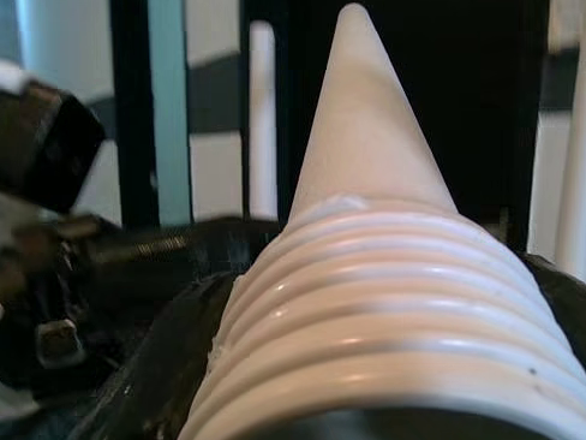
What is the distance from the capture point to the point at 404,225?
0.060 metres

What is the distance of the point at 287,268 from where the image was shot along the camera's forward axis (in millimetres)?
61

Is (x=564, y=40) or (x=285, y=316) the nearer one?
(x=285, y=316)

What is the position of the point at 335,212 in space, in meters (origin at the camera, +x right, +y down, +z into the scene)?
(0.006, -0.001, 0.067)

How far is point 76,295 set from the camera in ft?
0.406

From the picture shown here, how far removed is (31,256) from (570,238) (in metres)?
0.486

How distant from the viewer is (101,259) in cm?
12.3

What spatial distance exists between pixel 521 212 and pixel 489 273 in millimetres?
691

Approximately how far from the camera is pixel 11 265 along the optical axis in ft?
0.419

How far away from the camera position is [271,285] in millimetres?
61

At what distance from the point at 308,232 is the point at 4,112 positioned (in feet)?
0.407

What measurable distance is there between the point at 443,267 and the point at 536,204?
2.253ft

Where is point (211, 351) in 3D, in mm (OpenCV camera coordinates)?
(-11, 18, 65)

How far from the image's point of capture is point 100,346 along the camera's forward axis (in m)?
0.127

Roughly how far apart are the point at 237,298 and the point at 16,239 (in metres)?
0.092

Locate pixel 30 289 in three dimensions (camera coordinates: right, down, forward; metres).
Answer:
(-0.065, 0.017, 0.124)

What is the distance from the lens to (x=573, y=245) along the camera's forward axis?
1.530 feet

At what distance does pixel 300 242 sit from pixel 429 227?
17 mm

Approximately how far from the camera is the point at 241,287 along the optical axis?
0.066 meters
